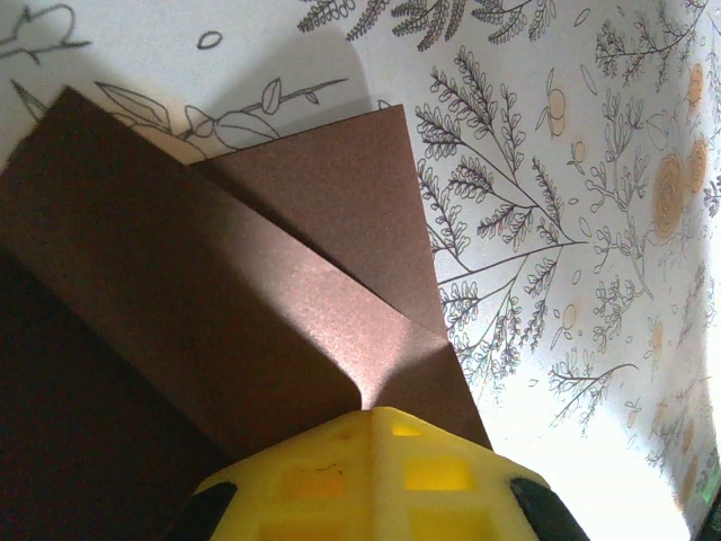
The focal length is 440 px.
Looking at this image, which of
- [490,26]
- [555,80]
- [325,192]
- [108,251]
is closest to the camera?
[108,251]

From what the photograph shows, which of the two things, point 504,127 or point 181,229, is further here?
point 504,127

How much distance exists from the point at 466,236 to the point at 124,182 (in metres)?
0.078

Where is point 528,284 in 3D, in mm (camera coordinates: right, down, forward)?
(49, 4, 131)

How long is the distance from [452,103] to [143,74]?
66mm

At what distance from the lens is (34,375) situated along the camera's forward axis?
0.188 ft

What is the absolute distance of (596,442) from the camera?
178 millimetres

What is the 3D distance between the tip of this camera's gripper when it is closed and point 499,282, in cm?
5.5

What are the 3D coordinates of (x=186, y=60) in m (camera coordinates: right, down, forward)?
(-0.026, -0.031, 0.065)

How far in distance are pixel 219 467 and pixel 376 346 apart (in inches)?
1.47

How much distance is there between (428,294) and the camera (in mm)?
102

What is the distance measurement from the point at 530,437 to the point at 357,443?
0.090 metres

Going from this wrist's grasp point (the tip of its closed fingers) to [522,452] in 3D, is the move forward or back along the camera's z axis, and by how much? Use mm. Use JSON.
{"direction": "forward", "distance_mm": 47}

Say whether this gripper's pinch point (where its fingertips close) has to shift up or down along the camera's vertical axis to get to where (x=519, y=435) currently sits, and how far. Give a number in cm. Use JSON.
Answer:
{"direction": "down", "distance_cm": 1.8}

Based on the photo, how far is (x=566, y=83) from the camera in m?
0.132

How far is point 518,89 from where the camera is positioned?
11.7 centimetres

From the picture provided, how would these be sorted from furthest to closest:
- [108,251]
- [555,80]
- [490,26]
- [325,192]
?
[555,80]
[490,26]
[325,192]
[108,251]

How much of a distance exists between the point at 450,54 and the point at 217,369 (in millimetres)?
83

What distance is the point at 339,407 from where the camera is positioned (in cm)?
8.8

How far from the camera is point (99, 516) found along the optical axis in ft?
0.210

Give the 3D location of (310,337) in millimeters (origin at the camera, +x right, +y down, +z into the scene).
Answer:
(-10, 12, 82)

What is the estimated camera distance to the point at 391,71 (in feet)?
0.292

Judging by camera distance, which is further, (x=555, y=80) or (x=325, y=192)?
(x=555, y=80)

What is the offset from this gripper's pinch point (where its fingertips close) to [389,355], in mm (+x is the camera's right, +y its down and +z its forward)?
(4, -16, 2)

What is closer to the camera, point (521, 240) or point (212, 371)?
point (212, 371)

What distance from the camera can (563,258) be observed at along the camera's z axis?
143 mm
